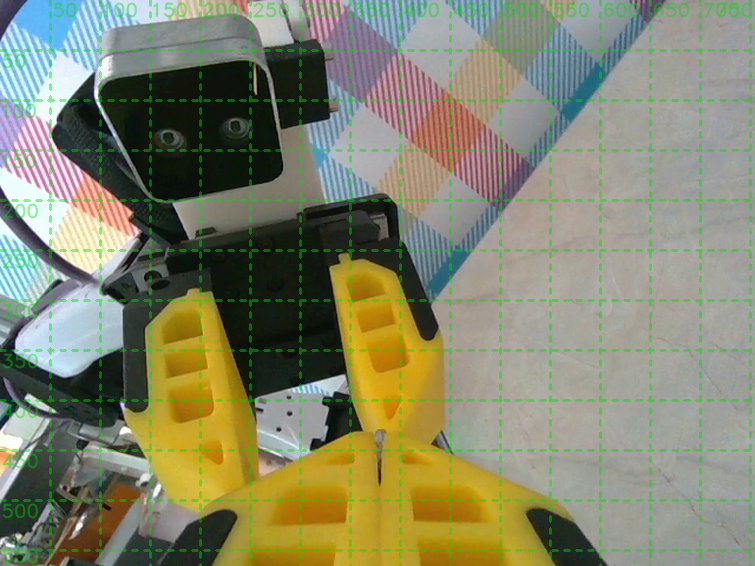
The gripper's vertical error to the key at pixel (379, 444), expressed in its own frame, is 0.008 meters up.
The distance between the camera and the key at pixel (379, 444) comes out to 0.085 meters.
